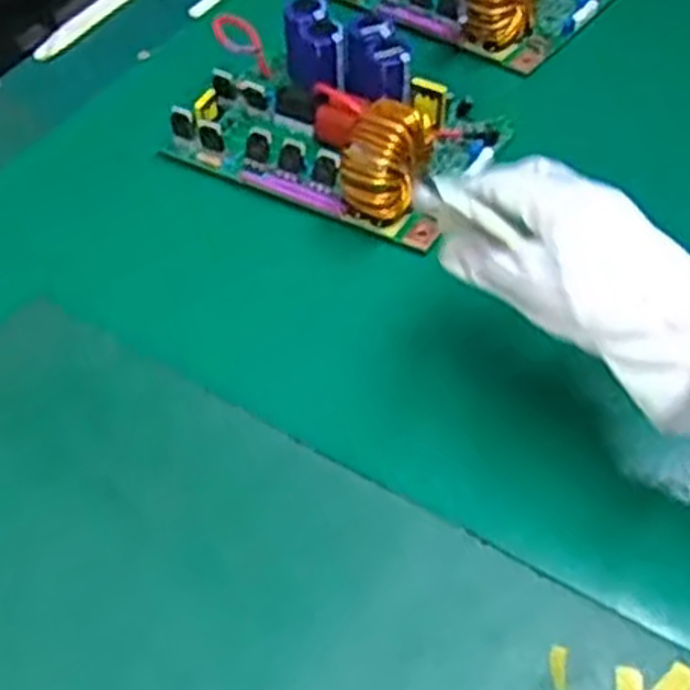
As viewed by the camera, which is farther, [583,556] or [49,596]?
[583,556]

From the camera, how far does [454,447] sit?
0.54 metres

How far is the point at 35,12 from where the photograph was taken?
0.73 m

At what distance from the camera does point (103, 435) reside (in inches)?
20.38

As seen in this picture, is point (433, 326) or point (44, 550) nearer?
point (44, 550)

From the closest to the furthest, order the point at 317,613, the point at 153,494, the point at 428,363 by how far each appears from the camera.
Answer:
the point at 317,613
the point at 153,494
the point at 428,363

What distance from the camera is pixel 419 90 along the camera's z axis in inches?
25.12

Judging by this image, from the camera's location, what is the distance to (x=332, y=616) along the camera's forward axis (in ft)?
1.46

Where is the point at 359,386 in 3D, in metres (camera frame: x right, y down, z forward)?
(0.008, 0.023, 0.556)

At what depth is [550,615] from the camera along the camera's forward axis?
0.45 m

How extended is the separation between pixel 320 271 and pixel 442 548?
0.611ft

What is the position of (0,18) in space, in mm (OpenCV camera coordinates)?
(-247, -234, 712)

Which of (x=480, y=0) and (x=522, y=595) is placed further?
(x=480, y=0)

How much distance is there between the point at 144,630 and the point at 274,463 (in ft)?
0.34

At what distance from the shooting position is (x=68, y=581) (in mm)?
461

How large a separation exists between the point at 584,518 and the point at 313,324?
0.18 meters

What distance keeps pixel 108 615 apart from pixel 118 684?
33 mm

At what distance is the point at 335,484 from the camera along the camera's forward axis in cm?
49.2

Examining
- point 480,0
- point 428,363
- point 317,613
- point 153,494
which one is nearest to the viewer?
point 317,613

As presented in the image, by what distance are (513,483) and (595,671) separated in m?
0.12

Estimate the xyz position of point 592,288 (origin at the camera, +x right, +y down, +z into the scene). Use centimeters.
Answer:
(10.3, -2.4, 42.8)

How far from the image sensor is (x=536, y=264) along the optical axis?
43.8 centimetres

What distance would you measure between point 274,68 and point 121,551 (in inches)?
14.47
